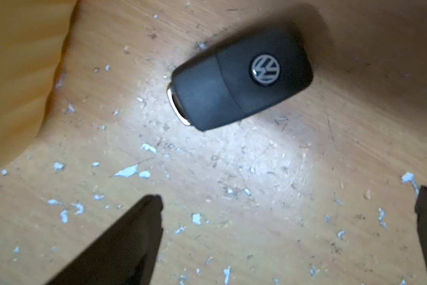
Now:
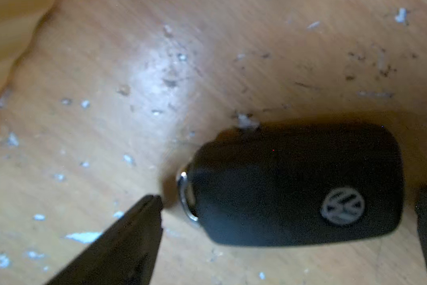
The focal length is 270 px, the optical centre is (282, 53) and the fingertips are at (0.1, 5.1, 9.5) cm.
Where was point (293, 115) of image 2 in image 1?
[231, 33]
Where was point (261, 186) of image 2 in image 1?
[212, 73]
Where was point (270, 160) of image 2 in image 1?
[212, 55]
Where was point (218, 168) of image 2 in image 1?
[184, 70]
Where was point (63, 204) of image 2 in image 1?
[109, 148]
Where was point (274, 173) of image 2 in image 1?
[216, 62]
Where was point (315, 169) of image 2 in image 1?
[239, 50]
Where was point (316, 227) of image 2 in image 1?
[254, 91]
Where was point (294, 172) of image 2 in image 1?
[228, 56]
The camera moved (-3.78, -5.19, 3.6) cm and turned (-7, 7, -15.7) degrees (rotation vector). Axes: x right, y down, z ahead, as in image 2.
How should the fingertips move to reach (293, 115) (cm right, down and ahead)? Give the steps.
Same point in image 1: (231, 33)
Lens distortion: small
Corrected for the turn = (231, 33) rotated by (7, -7, 15.7) degrees = (207, -20)
Parallax in y = -20 - 115 = -135 px
Pixels from centre = -20 - 53 = -73 px
Depth = (focal length * move down - pixels from centre * move ahead) / parallax = (270 * (-5.19) - (-73) * 3.6) / (-135) = (-1401.3 - (-262.8)) / (-135) = -1138.5 / (-135) = 8.4 cm
Right of the camera = (x - centre x) * depth / focal length = (293 - 282) * 8.4 / 270 = 0.3 cm
Down from the camera = (y - centre y) * depth / focal length = (115 - 53) * 8.4 / 270 = 1.9 cm
Offset = (right, down, depth) - fingertips = (0.3, 1.9, 8.4) - (0.1, 5.1, 9.5) = (0.2, -3.2, -1.1) cm
Would closing now pinch that exact spot? no
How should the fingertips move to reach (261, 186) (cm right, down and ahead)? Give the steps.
Same point in image 1: (212, 73)
Lens distortion: small
Corrected for the turn = (212, 73) rotated by (7, -7, 15.7) degrees = (177, 15)
Parallax in y = 15 - 186 = -171 px
Pixels from centre = 15 - 53 = -38 px
Depth = (focal length * move down - pixels from centre * move ahead) / parallax = (270 * (-5.19) - (-38) * 3.6) / (-171) = (-1401.3 - (-136.8)) / (-171) = -1264.5 / (-171) = 7.4 cm
Right of the camera: about -0.6 cm
Down from the camera: about 3.4 cm
Offset = (right, down, depth) - fingertips = (-0.6, 3.4, 7.4) - (0.1, 5.1, 9.5) = (-0.7, -1.7, -2.1) cm
Would closing now pinch that exact spot? no
